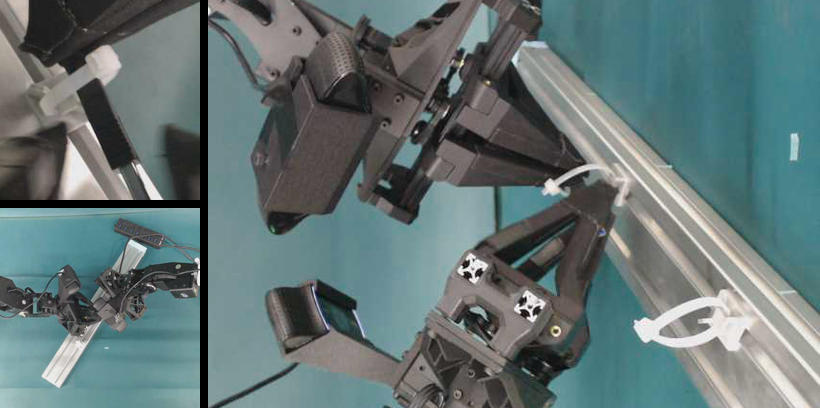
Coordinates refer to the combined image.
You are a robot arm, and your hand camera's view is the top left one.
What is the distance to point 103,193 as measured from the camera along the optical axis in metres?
0.18

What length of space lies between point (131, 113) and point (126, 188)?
0.153 ft

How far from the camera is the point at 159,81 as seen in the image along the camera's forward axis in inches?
9.11

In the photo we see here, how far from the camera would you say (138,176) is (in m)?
0.14

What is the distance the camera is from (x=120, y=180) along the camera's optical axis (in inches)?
7.14

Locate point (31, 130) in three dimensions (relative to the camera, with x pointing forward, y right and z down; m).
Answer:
(0.174, -0.023, 0.010)

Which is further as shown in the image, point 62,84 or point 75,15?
point 62,84

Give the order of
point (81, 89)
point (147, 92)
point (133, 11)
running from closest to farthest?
point (133, 11)
point (81, 89)
point (147, 92)

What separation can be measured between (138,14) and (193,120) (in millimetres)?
110

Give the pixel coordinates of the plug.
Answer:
[115,141]

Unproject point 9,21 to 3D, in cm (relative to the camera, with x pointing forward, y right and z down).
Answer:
(18.3, -3.2, -2.7)

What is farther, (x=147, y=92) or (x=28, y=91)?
(x=147, y=92)

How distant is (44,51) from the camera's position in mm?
144

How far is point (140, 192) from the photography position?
14.1 cm

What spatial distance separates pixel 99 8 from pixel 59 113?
6.1cm

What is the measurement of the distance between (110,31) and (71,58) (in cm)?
1.7

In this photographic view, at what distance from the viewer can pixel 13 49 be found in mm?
180

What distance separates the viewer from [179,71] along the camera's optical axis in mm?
238
